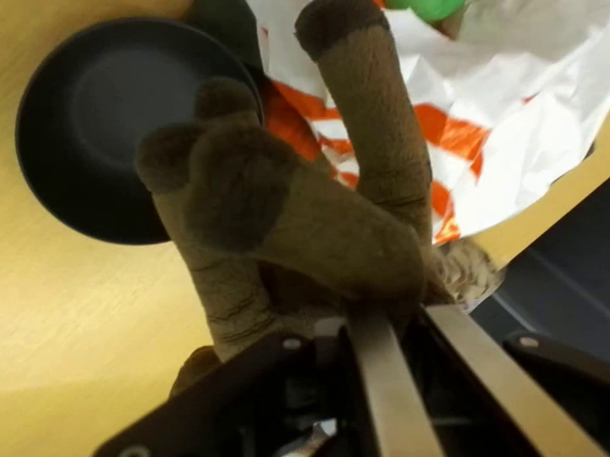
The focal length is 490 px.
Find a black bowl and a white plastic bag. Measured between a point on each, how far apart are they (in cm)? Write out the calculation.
Black bowl: pixel (115, 82), depth ≈ 37.0 cm
White plastic bag: pixel (571, 44), depth ≈ 33.8 cm
Offset across the image ≈ 32.7 cm
Depth offset = 37.0 - 33.8 = 3.2 cm
Distance = √(offset across the image² + depth offset²) = √(32.7² + 3.2²) = 32.9 cm
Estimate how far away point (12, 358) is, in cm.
49.2
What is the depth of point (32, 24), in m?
0.332
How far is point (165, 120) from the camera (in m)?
0.402
